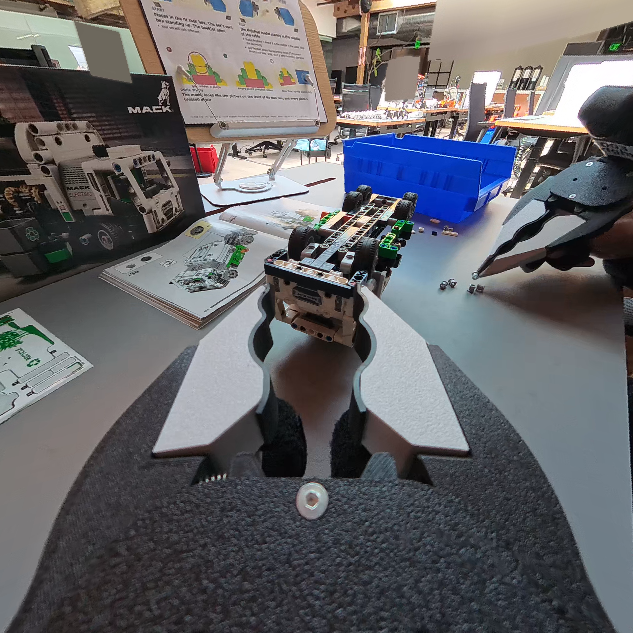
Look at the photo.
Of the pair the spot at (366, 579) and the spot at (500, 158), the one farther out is the spot at (500, 158).
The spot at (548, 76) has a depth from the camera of four hundred sixty-one centimetres.
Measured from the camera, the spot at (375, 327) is ten centimetres away.
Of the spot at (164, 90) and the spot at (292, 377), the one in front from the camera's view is the spot at (292, 377).
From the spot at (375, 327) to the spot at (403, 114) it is four hundred twenty-five centimetres.
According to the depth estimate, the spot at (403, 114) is three hundred thirty-four centimetres from the camera.
